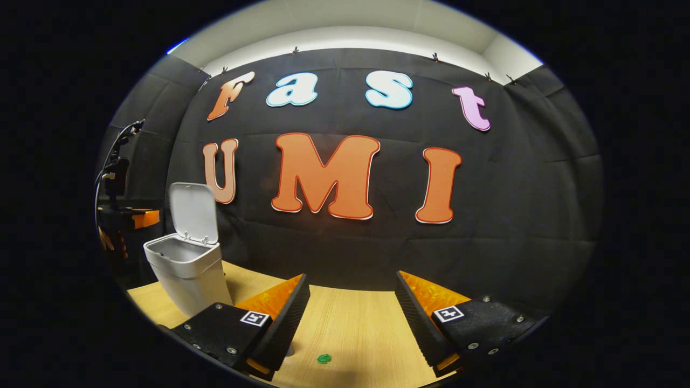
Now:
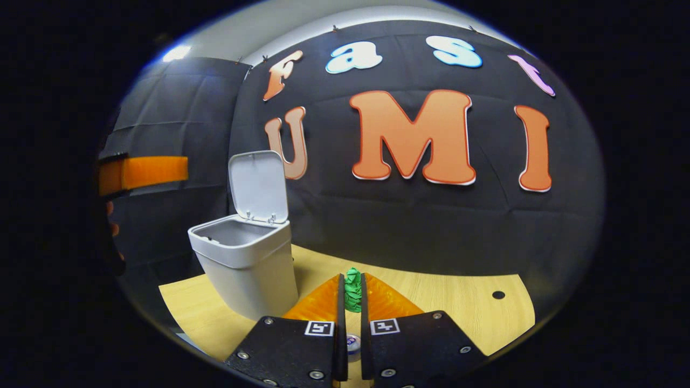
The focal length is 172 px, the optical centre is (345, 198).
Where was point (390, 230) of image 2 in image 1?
[302, 253]
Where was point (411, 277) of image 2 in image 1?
[328, 292]
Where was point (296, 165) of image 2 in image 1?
[226, 191]
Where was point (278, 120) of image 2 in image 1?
[215, 146]
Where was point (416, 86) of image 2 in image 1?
[336, 129]
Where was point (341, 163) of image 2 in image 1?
[263, 194]
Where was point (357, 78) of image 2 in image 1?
[289, 114]
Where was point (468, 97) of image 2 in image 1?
[378, 143]
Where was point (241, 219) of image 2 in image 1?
[180, 238]
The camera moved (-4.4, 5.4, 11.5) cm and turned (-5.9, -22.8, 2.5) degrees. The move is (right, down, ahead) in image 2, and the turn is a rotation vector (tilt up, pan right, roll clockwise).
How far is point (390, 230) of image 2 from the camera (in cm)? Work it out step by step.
Same point in image 1: (302, 253)
Lens distortion: too large to triangulate
Estimated depth ≈ 53.1 cm
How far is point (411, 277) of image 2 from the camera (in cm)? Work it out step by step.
Same point in image 1: (328, 292)
Lens distortion: too large to triangulate
Estimated depth ≈ 50.5 cm
